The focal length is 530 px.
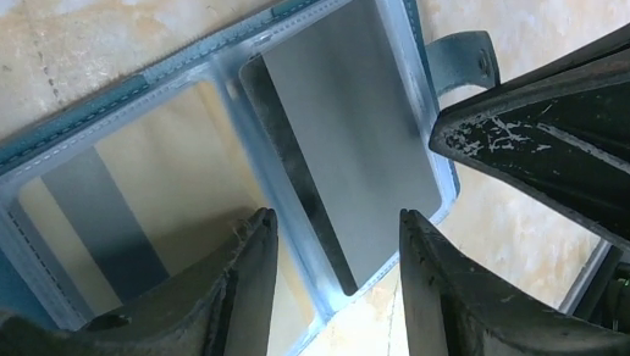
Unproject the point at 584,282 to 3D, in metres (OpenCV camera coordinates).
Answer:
(0.181, 0.070, 0.350)

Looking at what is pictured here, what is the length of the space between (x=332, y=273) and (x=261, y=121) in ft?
0.193

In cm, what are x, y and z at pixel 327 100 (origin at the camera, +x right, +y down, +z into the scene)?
(0.4, -2.4, 16.5)

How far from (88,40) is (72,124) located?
0.066 ft

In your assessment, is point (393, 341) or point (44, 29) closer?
point (44, 29)

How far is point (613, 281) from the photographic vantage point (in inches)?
14.29

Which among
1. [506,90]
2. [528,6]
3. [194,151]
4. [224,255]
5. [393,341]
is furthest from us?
[528,6]

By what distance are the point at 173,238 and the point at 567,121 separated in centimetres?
11.8

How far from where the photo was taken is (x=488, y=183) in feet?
0.841

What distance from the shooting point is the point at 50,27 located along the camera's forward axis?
118 mm

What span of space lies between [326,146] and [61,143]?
77 millimetres

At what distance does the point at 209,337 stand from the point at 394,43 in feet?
0.441

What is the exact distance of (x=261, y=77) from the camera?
0.149 m

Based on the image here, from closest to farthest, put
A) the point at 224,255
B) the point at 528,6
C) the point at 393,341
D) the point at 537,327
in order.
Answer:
the point at 537,327 < the point at 224,255 < the point at 393,341 < the point at 528,6

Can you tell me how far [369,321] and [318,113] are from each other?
87mm

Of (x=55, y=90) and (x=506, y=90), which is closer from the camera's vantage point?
(x=55, y=90)

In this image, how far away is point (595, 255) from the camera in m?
0.361

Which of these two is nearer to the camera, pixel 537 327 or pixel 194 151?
pixel 537 327

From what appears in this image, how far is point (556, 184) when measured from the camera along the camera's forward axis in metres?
0.165

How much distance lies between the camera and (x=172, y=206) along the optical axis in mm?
139

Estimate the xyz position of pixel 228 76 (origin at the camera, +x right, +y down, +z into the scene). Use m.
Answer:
(-0.024, -0.028, 0.145)

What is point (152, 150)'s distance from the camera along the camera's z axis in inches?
5.25

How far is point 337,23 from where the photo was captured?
165mm
